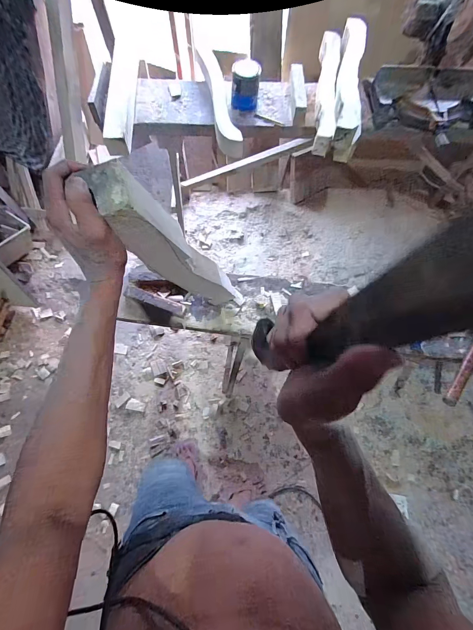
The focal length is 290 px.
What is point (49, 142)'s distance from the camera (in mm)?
1732

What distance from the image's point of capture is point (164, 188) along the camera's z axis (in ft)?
5.867

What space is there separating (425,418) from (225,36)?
7.761 feet

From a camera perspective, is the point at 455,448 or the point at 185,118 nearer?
the point at 185,118

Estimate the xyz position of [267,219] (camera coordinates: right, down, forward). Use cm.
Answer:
(19.8, -62.0, 191.3)

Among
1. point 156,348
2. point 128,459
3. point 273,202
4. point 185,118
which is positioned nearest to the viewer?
point 185,118

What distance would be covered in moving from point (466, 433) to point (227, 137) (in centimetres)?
174.4

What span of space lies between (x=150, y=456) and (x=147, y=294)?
883mm

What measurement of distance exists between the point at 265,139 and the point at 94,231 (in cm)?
162.1

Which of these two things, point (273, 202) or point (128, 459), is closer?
point (128, 459)

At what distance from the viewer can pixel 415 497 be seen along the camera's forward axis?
137.7 cm

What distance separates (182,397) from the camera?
4.936ft

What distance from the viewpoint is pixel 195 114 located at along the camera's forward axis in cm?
115.9

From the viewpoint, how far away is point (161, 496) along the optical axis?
2.207ft

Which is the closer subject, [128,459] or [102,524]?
[102,524]

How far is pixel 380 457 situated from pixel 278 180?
1692mm

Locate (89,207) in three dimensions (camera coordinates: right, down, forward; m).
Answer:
(-0.166, -0.122, 0.333)

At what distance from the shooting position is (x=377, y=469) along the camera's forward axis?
1.426 metres

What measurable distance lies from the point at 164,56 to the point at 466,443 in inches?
107.05

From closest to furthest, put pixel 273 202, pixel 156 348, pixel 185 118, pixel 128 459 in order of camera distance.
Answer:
pixel 185 118
pixel 128 459
pixel 156 348
pixel 273 202

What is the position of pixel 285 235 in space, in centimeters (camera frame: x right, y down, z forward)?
(31.0, -50.2, 186.9)

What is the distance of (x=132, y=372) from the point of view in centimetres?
153.2

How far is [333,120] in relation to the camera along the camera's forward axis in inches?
40.54
